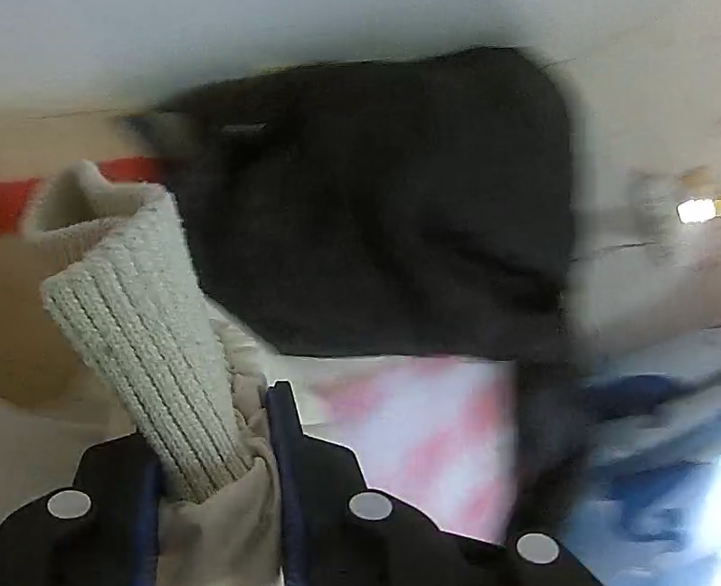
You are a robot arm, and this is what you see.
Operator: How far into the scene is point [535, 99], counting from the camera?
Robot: around 0.410 m
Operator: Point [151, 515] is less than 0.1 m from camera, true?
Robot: yep
